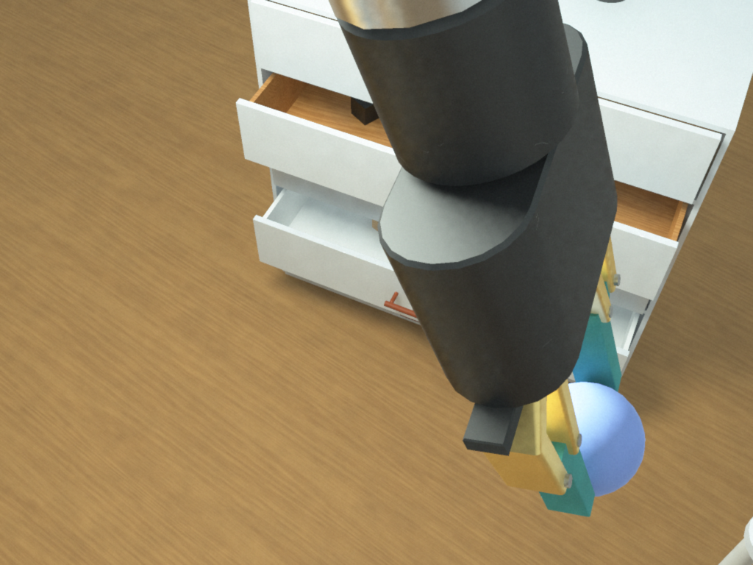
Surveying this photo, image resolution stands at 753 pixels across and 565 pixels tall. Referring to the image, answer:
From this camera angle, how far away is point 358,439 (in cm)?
163.8

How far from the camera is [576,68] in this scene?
228 mm

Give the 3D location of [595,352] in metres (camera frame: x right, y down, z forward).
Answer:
(0.084, 0.027, 0.327)

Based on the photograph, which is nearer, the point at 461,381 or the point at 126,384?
the point at 461,381

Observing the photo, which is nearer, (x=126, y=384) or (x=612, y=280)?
(x=612, y=280)

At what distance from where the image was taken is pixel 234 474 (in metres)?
1.59

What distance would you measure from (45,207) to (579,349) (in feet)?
6.37

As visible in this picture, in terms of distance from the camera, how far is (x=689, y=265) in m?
1.90

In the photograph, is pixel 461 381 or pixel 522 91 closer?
pixel 522 91

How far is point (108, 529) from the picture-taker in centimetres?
152.8

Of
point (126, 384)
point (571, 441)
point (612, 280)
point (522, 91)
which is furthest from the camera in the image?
point (126, 384)

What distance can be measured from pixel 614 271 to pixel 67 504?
1.46 meters

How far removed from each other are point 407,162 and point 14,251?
1.88 meters

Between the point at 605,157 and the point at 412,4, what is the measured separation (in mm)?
106

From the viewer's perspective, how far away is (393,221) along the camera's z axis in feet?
0.70

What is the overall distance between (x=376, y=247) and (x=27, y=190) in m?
0.89

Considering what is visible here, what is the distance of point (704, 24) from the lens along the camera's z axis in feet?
4.17

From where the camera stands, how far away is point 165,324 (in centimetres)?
179.4

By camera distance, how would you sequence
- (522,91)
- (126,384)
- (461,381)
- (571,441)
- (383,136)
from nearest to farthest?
(522,91) < (461,381) < (571,441) < (383,136) < (126,384)

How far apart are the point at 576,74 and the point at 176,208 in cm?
184.2

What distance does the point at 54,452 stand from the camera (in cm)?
161.8

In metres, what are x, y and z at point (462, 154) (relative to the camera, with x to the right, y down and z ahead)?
(0.020, -0.030, 0.201)

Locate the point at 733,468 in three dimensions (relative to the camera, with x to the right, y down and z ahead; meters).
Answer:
(0.672, 0.351, 1.607)
